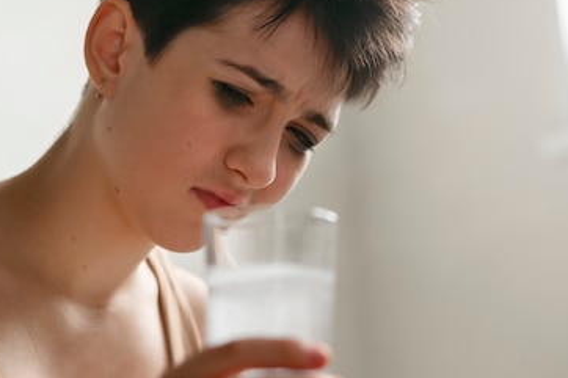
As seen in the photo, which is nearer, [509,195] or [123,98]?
[123,98]

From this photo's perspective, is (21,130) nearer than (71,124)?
No

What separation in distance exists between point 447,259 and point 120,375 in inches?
69.9

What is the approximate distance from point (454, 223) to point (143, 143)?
1.89m

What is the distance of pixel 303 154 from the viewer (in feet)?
4.27

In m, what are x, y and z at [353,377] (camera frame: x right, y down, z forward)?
(0.19, 0.52, 3.08)

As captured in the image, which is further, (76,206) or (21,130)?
(21,130)

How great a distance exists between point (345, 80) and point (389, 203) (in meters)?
1.93

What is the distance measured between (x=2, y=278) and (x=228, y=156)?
29cm

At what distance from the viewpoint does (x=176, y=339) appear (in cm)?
147

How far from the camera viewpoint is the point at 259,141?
1.17m

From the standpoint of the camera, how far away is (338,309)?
3.08 meters

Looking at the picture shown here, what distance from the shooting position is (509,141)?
288 cm

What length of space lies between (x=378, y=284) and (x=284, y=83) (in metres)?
2.04

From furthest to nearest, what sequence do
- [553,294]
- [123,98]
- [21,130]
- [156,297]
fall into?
[553,294] → [21,130] → [156,297] → [123,98]

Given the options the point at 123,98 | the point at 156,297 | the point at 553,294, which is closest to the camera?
the point at 123,98

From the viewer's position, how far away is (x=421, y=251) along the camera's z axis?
121 inches

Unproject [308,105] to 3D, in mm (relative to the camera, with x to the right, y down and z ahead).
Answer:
(26, -90, 1212)

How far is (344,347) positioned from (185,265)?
78cm

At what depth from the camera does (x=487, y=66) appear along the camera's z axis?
2.95m

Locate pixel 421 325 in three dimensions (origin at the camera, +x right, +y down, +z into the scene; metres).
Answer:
(0.37, 0.37, 3.05)

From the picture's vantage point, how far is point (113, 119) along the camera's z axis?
1.25 m

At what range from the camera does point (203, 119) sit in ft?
3.86
